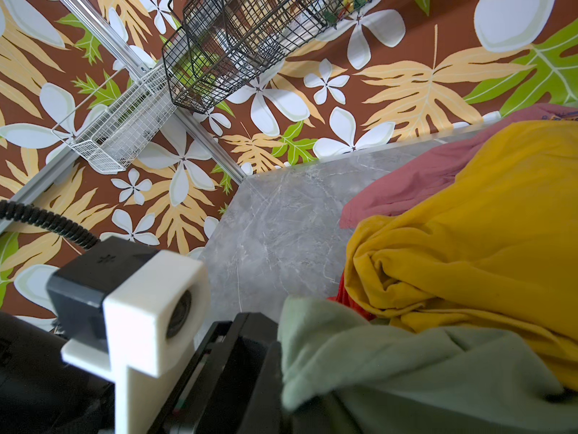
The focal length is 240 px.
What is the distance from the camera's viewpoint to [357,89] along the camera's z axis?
1.644ft

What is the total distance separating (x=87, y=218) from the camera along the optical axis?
0.61 metres

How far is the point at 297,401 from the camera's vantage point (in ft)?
0.21

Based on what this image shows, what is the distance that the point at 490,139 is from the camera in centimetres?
31.6

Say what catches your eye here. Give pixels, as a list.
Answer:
- cloth (405,368)

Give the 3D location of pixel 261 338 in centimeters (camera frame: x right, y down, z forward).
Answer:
(-1.7, 6.9, 14.7)

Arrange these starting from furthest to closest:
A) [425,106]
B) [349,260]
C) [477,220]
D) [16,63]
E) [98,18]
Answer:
[98,18] > [16,63] > [425,106] > [349,260] > [477,220]

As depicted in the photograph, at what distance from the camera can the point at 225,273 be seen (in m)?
0.63

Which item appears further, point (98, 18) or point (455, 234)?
point (98, 18)

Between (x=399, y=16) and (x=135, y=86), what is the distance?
670 mm

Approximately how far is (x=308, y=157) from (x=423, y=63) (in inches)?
14.13

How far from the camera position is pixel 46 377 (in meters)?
0.12

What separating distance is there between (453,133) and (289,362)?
20.91 inches

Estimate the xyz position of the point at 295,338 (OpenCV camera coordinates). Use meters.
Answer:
(0.002, 0.040, 0.085)

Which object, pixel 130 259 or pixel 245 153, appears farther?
pixel 245 153

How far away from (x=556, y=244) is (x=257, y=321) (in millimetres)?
216

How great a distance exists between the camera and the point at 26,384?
0.376 ft

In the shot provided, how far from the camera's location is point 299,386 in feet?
0.22
